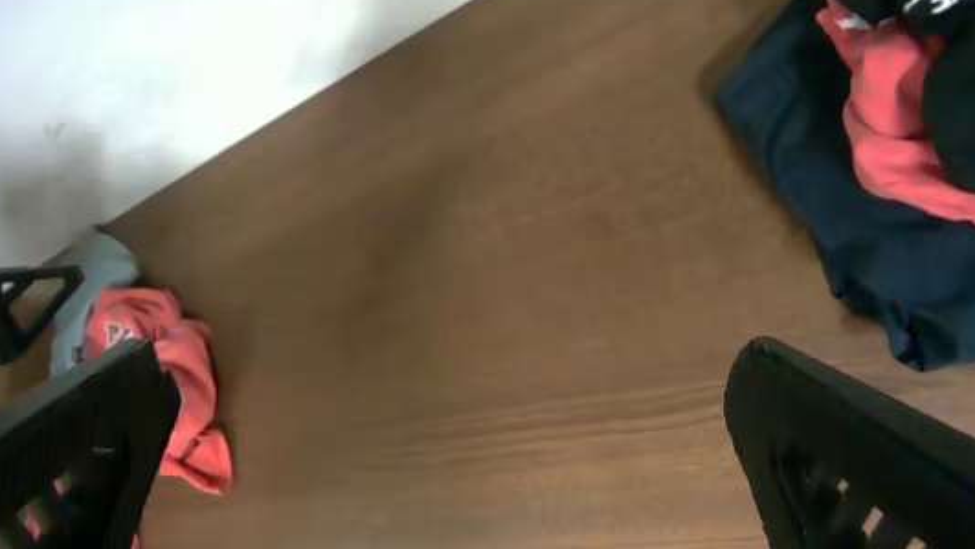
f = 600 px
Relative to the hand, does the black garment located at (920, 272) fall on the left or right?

Right, as far as I can tell.

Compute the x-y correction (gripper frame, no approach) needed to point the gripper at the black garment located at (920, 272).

Move the gripper 24.3 cm to the right and 8.2 cm down.

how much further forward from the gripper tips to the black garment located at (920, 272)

Approximately 19.5 cm.

